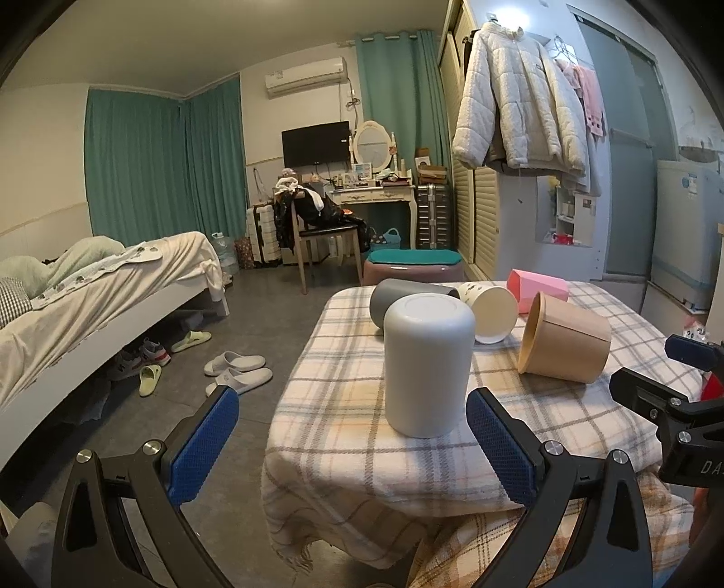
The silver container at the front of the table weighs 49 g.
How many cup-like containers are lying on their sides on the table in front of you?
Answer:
Four containers
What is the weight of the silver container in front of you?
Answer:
49 g
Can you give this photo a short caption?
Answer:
A robot gripper faces a plaid-covered table of colourful containers in a lived-in bedroom.
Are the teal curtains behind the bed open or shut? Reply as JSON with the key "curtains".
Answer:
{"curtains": "shut"}
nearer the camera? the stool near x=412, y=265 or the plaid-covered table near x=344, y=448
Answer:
plaid-covered table
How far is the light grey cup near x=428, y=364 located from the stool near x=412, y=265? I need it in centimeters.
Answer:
68.0
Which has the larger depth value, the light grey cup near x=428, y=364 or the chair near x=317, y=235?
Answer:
chair
